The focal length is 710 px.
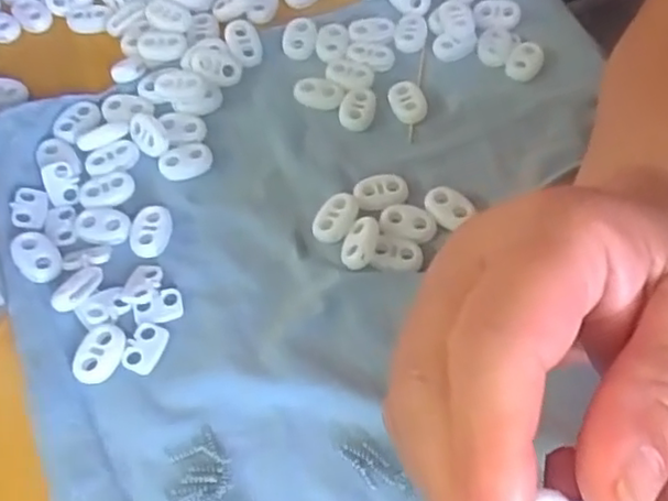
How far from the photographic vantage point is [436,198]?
28.4 centimetres

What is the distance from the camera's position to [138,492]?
0.241 metres

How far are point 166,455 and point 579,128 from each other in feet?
0.695

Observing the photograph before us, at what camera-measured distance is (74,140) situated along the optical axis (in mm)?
314

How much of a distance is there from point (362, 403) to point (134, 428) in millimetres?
80

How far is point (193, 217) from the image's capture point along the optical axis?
296 mm

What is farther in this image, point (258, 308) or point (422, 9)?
point (422, 9)

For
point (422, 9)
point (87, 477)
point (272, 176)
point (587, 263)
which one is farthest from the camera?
point (422, 9)

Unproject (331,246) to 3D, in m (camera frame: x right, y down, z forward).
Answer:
(-0.001, -0.002, 0.279)

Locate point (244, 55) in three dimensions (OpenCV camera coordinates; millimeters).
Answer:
(-41, -90, 331)

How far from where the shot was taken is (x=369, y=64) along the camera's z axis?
32.3 cm

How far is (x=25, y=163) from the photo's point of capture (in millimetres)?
307

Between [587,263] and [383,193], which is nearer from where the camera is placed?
[587,263]

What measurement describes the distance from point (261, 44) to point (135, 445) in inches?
7.30

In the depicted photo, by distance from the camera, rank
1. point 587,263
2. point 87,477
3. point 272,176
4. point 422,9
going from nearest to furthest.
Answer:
point 587,263, point 87,477, point 272,176, point 422,9

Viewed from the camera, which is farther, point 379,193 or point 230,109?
point 230,109

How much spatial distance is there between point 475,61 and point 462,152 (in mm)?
51

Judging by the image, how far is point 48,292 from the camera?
27.9 cm

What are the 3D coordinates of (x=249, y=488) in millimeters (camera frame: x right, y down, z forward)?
(-28, 79, 240)

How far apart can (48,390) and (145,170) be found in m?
0.098

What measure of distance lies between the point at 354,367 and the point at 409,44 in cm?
16.1

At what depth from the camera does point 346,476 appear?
23.9 cm

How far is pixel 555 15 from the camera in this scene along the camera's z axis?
0.336 metres
